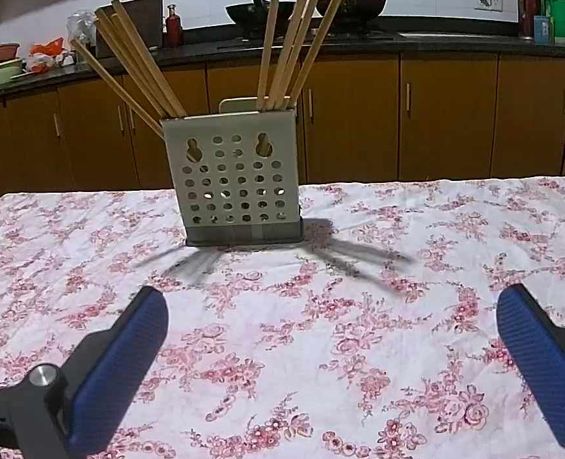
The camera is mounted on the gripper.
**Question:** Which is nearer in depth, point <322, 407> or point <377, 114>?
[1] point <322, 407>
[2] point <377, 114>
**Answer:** 1

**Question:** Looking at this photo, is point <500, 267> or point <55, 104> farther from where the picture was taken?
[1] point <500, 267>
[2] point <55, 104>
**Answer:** 2

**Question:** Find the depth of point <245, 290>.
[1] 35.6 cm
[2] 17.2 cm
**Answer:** 1

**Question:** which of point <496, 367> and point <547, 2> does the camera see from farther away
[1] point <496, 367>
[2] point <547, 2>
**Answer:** 2

